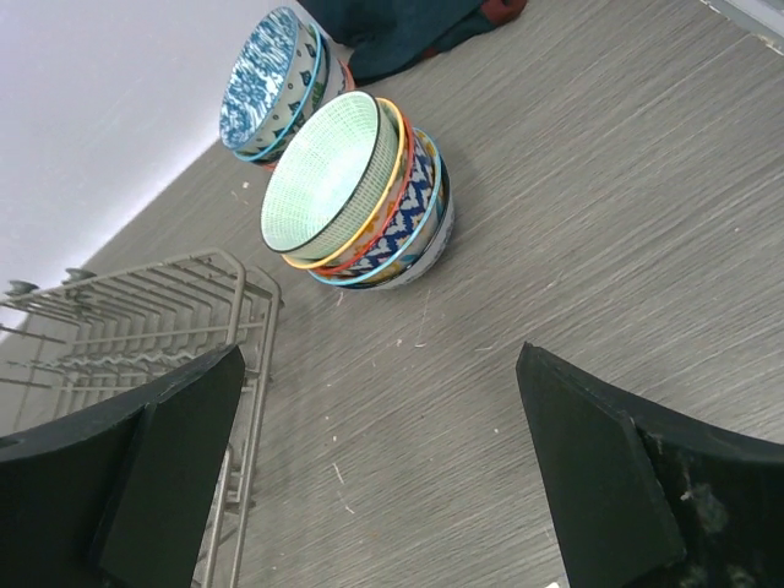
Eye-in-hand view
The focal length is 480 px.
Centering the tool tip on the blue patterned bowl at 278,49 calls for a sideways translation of 90 mm left.
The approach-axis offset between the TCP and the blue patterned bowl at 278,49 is 348 mm.
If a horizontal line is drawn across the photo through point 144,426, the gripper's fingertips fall above it.
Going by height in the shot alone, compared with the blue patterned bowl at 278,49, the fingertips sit lower.
